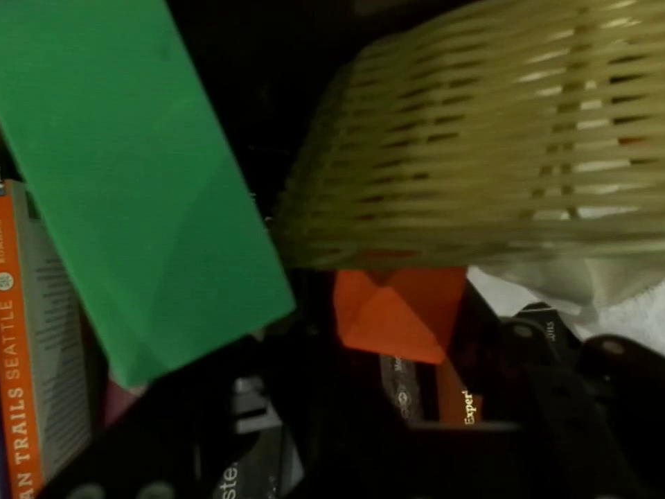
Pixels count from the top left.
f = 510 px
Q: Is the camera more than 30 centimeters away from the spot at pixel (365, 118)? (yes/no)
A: No.
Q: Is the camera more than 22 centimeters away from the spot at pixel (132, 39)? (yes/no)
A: No.
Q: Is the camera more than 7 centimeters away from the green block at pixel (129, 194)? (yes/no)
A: Yes.
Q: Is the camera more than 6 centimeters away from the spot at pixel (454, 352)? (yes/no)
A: Yes.
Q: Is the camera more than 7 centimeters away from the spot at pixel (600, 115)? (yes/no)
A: Yes.
